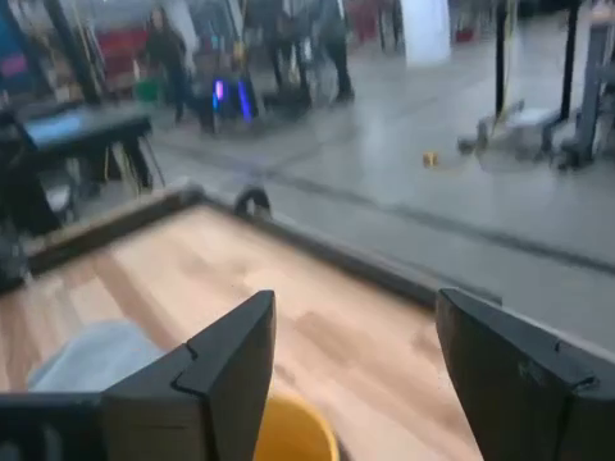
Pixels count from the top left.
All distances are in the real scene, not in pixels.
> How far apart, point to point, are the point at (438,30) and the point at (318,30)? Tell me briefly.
Roughly 1.78 m in a straight line.
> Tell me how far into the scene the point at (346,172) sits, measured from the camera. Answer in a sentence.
The point at (346,172) sits about 3.35 m away.
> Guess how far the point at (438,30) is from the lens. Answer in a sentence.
The point at (438,30) sits about 5.53 m away.
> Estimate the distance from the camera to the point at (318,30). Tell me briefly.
Somewhere near 4.91 m.
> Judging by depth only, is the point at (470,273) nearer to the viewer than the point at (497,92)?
yes
